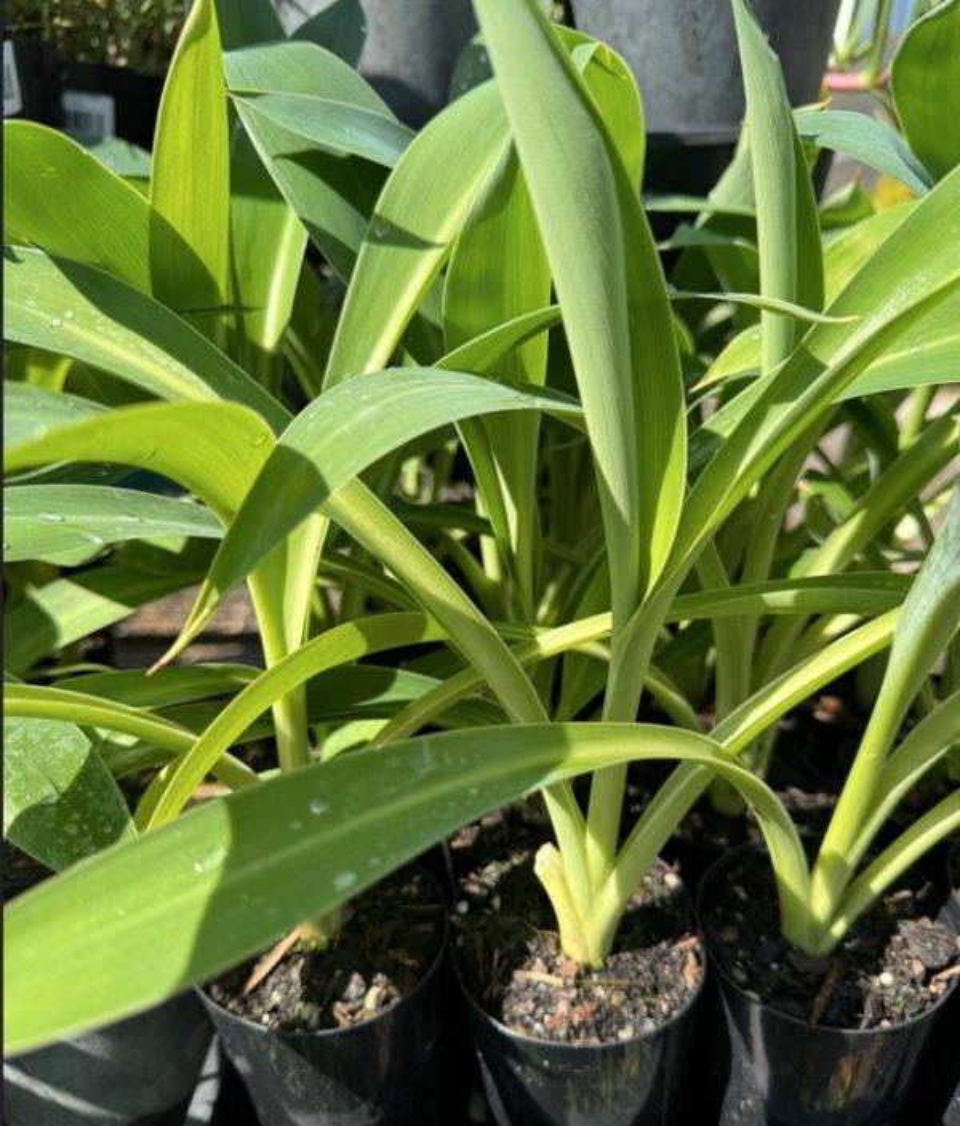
The distance from the camera to the pot rim at pixel (x=381, y=1014) is 17.2 inches.
The width of the plastic nursery pot at pixel (x=581, y=1070) is 2.4 inches.
From the lens, the plastic nursery pot at pixel (x=581, y=1070) is about 17.0 inches away.
The distance from the camera to the green leaf at pixel (x=482, y=306) is 17.0 inches.
